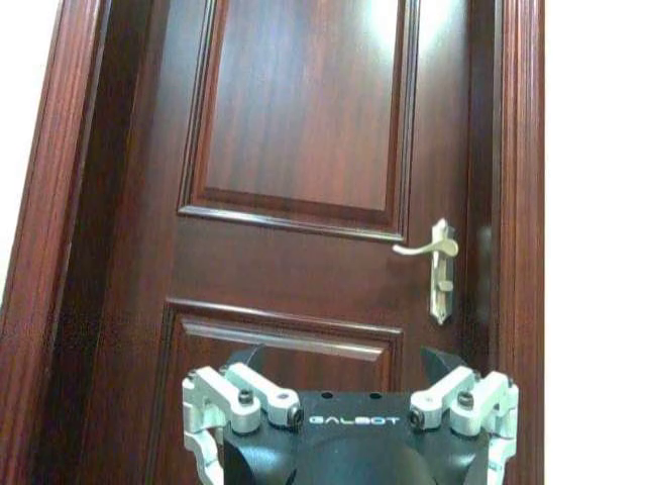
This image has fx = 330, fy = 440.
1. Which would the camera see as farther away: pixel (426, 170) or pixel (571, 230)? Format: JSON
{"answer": "pixel (426, 170)"}
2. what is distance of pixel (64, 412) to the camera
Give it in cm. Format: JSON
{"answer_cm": 54.4}
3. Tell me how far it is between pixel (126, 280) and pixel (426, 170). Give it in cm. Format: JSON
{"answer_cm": 60.8}
